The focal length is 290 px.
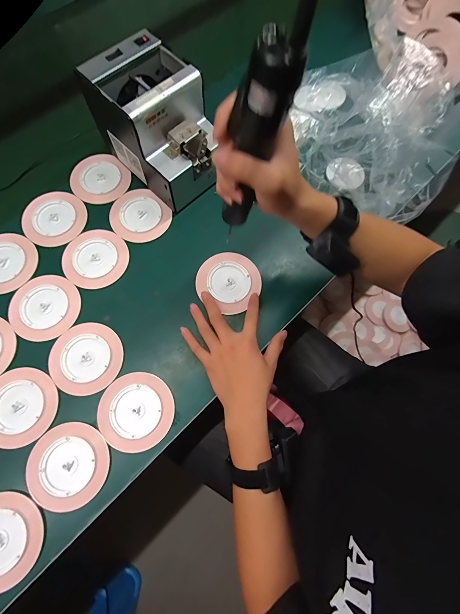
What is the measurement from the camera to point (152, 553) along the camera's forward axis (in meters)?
1.13

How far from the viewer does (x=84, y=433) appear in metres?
0.39

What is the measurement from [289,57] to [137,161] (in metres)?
0.33

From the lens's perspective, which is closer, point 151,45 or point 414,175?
point 151,45

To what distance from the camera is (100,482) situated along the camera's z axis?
378mm

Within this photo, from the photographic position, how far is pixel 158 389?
0.41m

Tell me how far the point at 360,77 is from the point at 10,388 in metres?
0.79

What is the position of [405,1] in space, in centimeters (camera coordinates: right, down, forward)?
(38.9, -67.5, 64.7)

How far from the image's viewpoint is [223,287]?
17.99 inches

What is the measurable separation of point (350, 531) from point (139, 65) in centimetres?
61.3

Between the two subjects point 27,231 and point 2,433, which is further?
point 27,231

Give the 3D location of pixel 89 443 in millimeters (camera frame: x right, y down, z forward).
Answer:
(-186, 181, 387)

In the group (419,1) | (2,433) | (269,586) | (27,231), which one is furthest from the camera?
(419,1)

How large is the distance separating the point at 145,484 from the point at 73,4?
1.55m

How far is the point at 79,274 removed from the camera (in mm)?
457

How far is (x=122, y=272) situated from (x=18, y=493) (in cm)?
31.9

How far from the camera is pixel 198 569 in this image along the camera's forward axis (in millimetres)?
1200

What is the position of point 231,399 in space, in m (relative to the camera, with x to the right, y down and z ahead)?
(0.002, 0.122, 0.387)

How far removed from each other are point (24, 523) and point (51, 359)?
199 mm

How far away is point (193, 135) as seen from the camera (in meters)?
0.42

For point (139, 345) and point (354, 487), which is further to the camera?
point (139, 345)

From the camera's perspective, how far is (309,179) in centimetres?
52.3

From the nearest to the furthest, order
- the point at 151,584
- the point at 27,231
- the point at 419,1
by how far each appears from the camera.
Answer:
1. the point at 27,231
2. the point at 419,1
3. the point at 151,584
